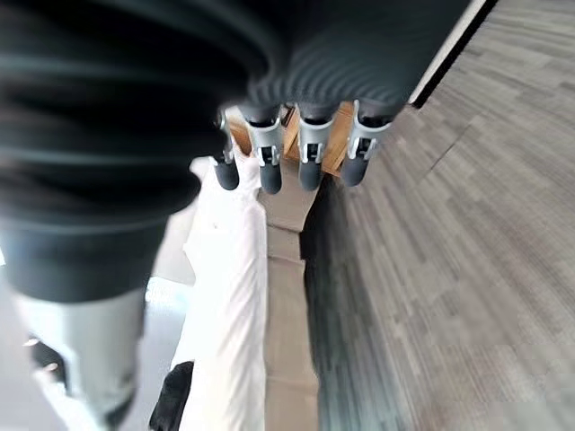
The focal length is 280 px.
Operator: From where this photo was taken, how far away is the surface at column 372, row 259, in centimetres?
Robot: Around 103.6 centimetres.
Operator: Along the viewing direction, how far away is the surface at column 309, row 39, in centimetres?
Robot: The depth is 6.6 centimetres.
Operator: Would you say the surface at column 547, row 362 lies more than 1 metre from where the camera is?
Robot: nope
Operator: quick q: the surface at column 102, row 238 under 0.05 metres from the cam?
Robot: nope
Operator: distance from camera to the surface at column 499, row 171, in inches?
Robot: Approximately 28.1 inches.
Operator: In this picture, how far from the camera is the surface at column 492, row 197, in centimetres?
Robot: It's about 70.9 centimetres away.
